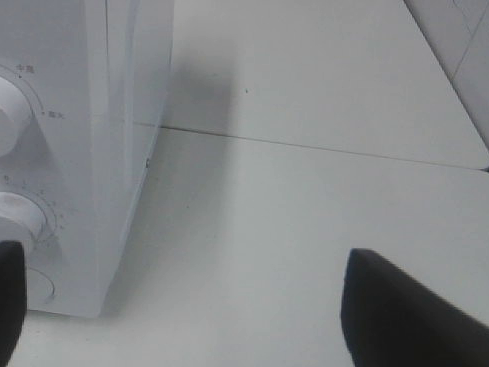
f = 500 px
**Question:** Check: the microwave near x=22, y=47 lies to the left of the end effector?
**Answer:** Yep.

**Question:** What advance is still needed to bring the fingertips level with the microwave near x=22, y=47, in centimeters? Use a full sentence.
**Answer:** The forward offset of the microwave near x=22, y=47 from the gripper's fingertips along the approach axis is 11.8cm.

